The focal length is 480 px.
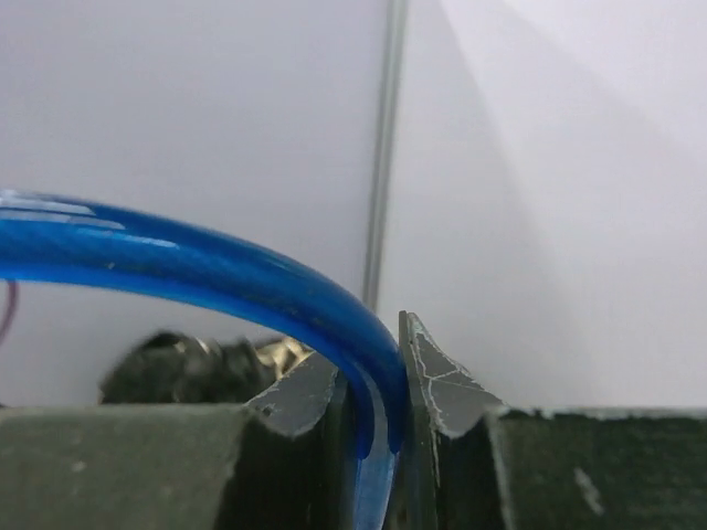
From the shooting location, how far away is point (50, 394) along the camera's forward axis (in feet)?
2.60

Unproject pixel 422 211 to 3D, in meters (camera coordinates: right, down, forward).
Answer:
(0.137, -0.105, 0.936)

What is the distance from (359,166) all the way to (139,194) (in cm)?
41.6

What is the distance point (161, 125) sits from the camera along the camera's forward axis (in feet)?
2.51

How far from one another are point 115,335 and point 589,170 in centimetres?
78.6

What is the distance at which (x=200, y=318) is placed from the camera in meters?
0.90

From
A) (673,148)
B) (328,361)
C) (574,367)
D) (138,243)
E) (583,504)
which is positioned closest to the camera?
(583,504)

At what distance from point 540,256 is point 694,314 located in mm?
225

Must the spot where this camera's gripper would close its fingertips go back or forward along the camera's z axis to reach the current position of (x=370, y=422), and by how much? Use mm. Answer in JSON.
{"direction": "back", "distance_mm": 51}

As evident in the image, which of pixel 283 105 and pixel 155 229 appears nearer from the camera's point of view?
pixel 155 229

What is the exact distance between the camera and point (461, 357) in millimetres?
890

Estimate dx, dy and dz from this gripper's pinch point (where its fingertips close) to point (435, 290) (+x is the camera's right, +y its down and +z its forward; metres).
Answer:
(0.154, 0.034, 0.780)

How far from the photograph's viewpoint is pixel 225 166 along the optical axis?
83.8cm

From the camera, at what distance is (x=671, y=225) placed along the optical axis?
56.3 centimetres

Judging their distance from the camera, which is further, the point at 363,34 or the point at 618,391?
the point at 363,34

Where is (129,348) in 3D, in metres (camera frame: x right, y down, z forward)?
(-0.381, 0.143, 0.841)

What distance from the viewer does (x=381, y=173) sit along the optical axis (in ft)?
3.28

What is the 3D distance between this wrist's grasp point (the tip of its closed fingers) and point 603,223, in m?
0.59

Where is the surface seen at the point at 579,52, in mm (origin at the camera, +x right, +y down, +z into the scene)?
(311, -292, 634)

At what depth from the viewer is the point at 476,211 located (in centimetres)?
82.1

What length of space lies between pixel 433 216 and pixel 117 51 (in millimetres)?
575

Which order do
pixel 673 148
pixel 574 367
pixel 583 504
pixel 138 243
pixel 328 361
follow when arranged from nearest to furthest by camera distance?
pixel 583 504 < pixel 138 243 < pixel 328 361 < pixel 673 148 < pixel 574 367

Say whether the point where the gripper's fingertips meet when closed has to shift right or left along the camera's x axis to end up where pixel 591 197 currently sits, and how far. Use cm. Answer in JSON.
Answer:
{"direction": "right", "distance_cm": 32.4}

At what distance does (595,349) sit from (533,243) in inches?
7.20

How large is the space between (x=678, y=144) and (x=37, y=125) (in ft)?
2.75

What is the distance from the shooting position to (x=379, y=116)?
3.198ft

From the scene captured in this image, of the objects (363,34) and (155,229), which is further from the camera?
(363,34)
